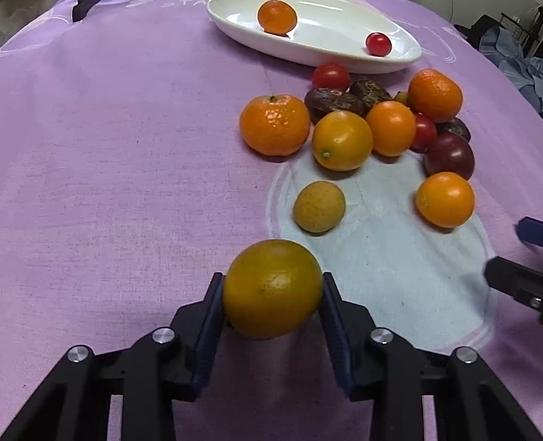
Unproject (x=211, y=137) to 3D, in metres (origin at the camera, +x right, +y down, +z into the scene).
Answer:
(-0.039, -0.053, 0.180)

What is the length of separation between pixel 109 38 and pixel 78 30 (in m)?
0.09

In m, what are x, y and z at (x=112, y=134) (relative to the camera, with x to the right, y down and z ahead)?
(-0.109, -0.058, 0.172)

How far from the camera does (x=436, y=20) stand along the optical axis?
0.46 metres

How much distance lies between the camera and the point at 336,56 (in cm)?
20.6

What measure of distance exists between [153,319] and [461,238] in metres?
0.19

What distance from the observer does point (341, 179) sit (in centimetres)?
17.6

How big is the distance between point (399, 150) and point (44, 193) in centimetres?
23.4

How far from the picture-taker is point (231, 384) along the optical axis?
107 mm

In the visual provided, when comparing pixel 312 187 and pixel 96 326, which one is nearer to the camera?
pixel 96 326

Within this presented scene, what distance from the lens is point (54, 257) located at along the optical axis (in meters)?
0.12

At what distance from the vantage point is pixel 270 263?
0.334 feet

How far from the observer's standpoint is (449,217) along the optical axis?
150mm

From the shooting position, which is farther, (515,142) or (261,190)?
(515,142)

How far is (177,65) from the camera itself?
0.734 ft

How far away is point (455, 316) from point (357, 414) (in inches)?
3.07

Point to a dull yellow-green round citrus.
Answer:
(272,289)

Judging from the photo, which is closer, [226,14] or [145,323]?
[145,323]
